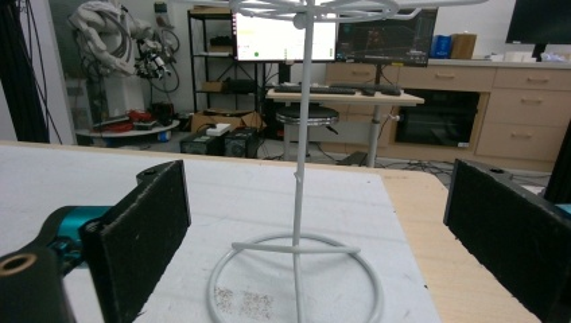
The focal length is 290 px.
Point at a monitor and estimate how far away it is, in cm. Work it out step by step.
Location: (391, 42)
Edge pixels: (338, 34), (431, 38)
Apparent size = √((431 - 338)² + (38 - 34)²) = 93 px
Physical size ≈ 52.8 cm
Depth = focal length · physical size / apparent size = 290 · 52.8 / 93 = 164.6 cm
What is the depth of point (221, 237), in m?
0.291
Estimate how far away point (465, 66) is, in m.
2.284
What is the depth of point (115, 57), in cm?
263.3
